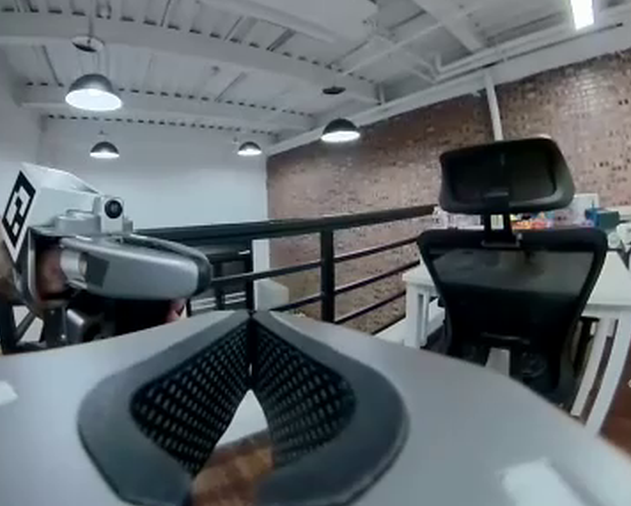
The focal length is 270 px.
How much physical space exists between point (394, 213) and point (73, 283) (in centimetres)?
169.7

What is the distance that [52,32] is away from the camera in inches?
44.74

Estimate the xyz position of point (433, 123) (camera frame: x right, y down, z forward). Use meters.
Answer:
(1.858, -1.828, 3.719)

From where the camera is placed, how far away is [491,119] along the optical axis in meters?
2.988

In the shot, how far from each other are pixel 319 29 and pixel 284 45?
858 millimetres

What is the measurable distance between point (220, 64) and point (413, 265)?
285.4 cm

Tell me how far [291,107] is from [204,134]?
2.223 meters

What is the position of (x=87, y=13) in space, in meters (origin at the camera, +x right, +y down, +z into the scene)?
(-2.086, -2.199, 1.265)

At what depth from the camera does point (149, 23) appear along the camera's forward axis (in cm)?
171.1

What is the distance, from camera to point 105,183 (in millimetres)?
4315

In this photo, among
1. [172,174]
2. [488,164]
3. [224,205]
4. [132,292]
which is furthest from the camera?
[224,205]

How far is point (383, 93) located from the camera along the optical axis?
13.715 ft

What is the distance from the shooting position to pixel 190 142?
528.6 centimetres

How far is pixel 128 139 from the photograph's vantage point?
14.363ft

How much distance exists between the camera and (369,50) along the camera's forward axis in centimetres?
292.2

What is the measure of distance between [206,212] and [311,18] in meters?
5.020

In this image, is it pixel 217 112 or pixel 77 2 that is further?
pixel 217 112

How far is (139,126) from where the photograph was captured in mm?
4453

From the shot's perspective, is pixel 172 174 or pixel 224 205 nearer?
pixel 172 174

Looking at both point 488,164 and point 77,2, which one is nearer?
point 488,164

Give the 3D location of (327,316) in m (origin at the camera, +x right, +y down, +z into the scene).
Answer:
(0.067, 0.351, 1.534)

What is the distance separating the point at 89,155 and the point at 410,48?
237.44 inches

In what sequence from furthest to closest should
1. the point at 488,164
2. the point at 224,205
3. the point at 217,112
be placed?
the point at 224,205 → the point at 217,112 → the point at 488,164
